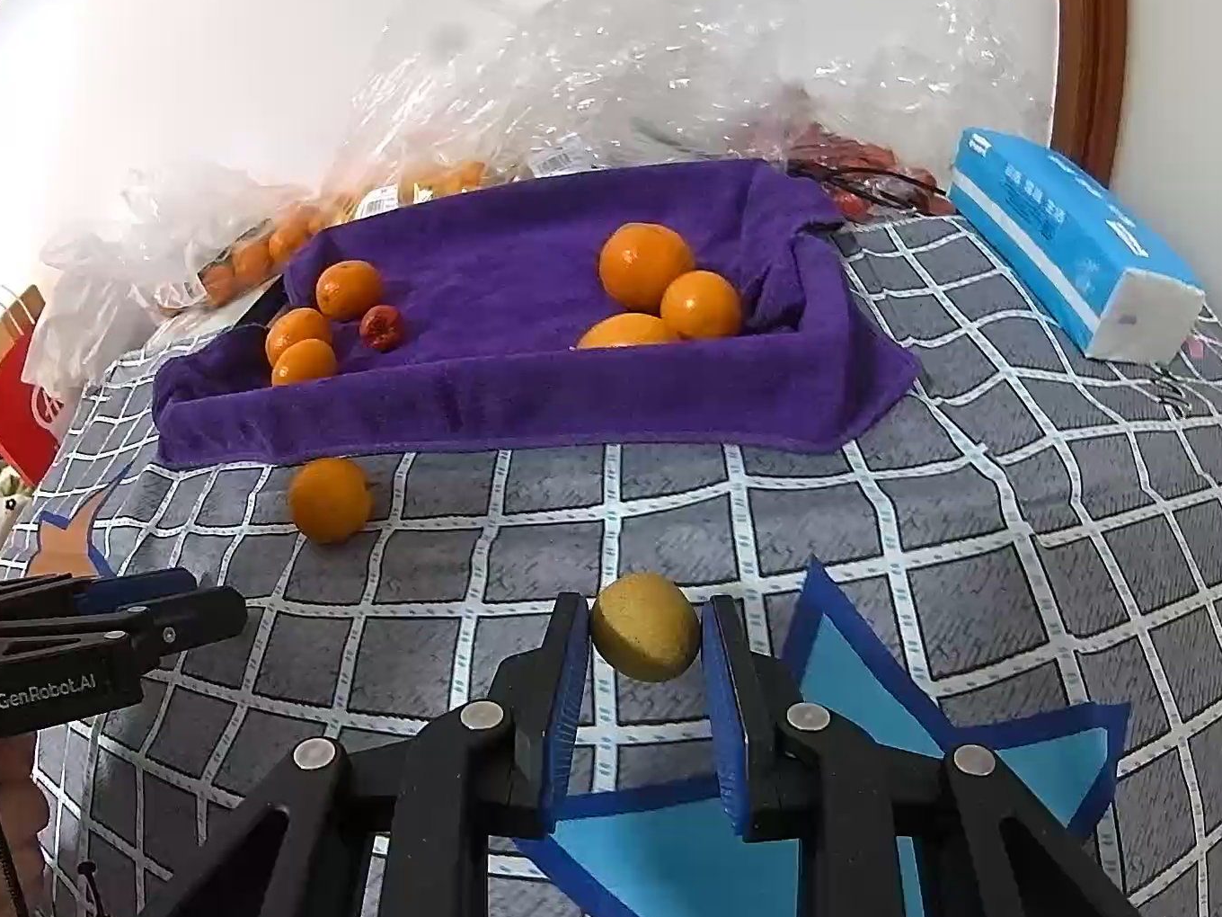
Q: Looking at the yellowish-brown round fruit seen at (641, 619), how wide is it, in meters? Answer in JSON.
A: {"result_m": 0.021}
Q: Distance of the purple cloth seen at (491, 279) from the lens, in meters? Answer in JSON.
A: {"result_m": 0.299}
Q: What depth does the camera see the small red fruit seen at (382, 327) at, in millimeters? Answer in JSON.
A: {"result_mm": 256}
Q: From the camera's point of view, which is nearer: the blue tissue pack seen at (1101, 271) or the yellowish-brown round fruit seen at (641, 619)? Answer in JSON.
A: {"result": "yellowish-brown round fruit"}
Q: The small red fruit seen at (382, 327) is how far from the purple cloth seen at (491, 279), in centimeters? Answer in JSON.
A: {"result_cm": 7.4}
